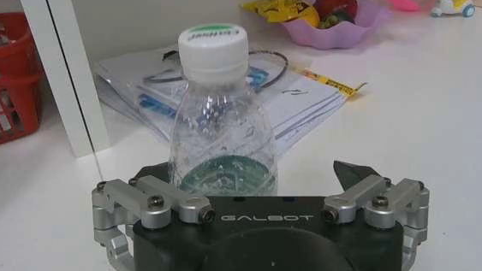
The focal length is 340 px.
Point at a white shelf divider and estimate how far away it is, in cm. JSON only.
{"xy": [47, 20], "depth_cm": 29.0}
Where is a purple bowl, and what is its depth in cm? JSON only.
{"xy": [333, 24], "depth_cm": 57.1}
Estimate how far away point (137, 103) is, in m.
0.412
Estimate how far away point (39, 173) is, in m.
0.339
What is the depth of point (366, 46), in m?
0.601
